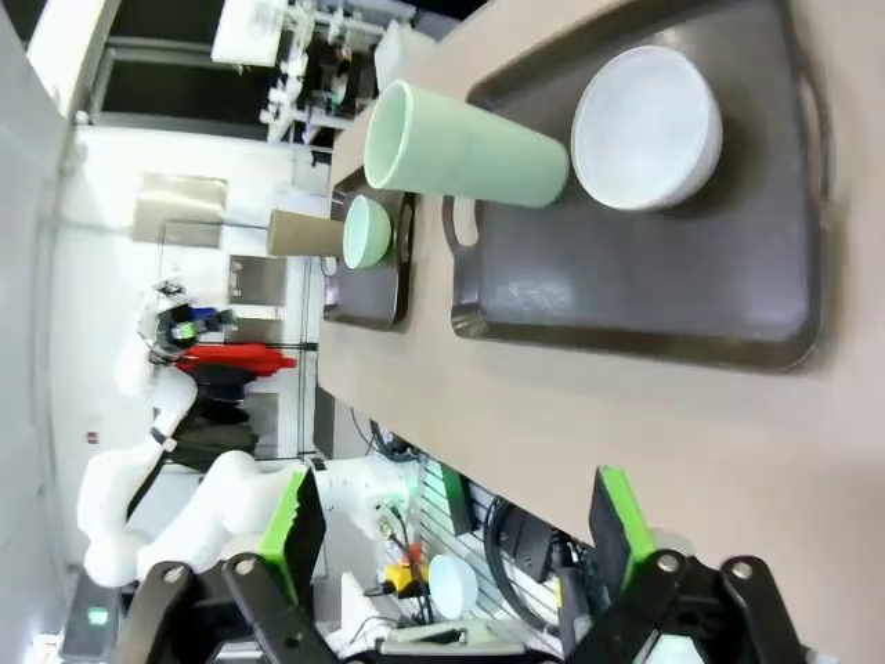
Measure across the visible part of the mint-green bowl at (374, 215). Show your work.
Actual size ~ 10.1 cm
Opposite edges: (367, 198), (367, 266)
Size in the image = 266 - 198 = 68 px
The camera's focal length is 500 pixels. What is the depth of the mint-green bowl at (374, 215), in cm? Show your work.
Depth = focal length * actual size / size in the image = 500 * 10.1 / 68 = 74.3 cm
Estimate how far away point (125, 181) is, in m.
3.719
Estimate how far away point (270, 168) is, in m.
4.238
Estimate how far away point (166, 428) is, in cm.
94.3
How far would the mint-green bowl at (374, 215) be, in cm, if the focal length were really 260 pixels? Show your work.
Depth = focal length * actual size / size in the image = 260 * 10.1 / 68 = 38.6 cm
